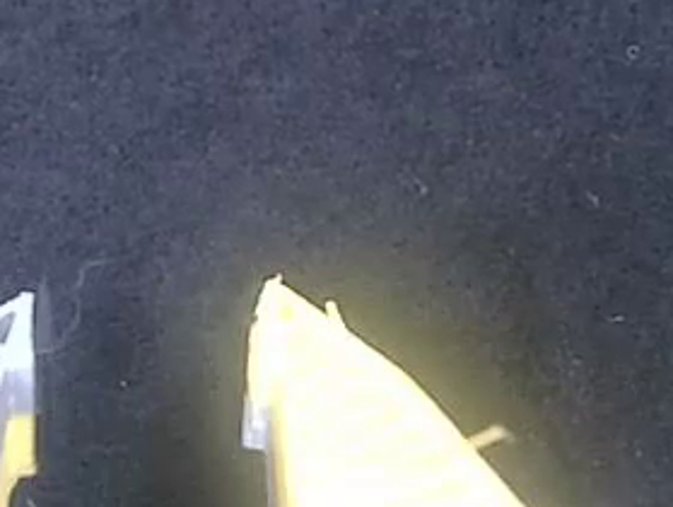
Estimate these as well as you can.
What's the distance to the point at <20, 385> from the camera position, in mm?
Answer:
112 mm.
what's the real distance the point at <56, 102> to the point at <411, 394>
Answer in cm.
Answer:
5.8 cm.
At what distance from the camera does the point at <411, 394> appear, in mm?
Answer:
113 mm.
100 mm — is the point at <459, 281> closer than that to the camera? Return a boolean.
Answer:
False
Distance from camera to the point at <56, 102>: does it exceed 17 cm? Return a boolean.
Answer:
False
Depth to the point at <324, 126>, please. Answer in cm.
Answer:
14.6 cm.
